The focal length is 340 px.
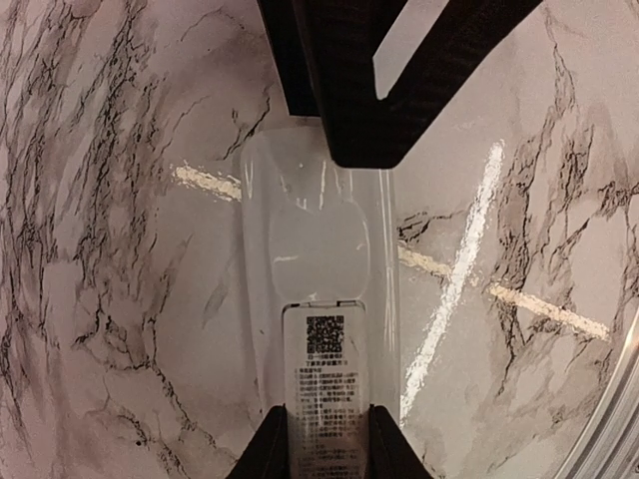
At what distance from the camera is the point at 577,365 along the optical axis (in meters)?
0.118

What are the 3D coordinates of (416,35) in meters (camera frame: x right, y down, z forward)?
(0.036, -0.084, 0.114)

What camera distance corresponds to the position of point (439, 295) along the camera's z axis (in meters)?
0.119

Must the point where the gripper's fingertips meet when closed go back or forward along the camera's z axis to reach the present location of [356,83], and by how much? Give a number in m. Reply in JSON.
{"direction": "back", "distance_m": 0.040}

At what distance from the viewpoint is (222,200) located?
0.392 ft

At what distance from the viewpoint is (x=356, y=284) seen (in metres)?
0.095

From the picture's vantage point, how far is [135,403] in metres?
0.126

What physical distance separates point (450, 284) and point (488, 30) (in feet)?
0.294

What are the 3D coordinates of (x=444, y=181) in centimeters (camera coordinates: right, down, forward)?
(4.3, -2.4, 11.6)

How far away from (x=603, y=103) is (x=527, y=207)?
7.3 centimetres

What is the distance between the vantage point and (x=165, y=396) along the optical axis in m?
0.125

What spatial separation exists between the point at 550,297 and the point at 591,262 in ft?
0.089

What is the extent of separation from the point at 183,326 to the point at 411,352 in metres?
0.089

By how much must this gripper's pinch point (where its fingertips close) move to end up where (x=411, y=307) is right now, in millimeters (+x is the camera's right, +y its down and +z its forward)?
(30, -31, 26)

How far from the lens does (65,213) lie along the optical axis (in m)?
0.122

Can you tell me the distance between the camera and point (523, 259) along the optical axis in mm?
117

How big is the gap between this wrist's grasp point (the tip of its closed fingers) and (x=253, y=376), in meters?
0.042

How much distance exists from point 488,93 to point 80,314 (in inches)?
7.87

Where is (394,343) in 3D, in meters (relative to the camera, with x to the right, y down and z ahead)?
(0.025, 0.035, 0.117)

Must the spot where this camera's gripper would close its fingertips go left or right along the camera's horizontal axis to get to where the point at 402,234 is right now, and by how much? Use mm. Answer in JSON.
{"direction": "right", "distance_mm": 26}

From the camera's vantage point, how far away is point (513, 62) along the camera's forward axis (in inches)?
4.43

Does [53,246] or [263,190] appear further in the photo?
[53,246]

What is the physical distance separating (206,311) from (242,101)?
0.081 meters
